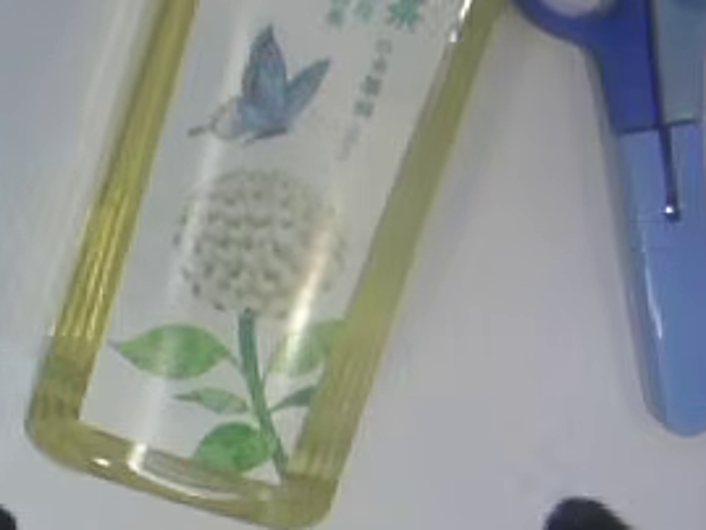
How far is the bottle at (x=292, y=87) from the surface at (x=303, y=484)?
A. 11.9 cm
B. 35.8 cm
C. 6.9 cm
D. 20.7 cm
C
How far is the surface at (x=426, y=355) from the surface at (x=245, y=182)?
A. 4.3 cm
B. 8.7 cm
B
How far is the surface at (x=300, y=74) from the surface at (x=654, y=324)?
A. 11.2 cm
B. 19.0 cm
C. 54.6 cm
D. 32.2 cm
A
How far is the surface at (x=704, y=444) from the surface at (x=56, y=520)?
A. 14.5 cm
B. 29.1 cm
A
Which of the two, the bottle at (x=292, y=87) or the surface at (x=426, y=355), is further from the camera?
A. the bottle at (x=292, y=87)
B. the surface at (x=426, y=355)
B
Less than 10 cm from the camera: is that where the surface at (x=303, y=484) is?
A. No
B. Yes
A
